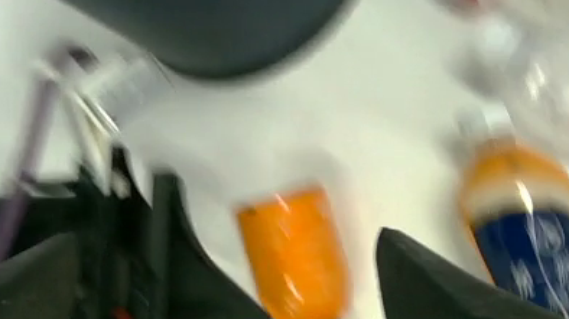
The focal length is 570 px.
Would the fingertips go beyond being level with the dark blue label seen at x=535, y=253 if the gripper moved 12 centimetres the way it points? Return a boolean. True
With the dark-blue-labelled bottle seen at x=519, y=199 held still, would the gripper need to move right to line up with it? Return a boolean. True
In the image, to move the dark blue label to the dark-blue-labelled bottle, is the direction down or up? Up
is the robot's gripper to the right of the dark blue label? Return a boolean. False
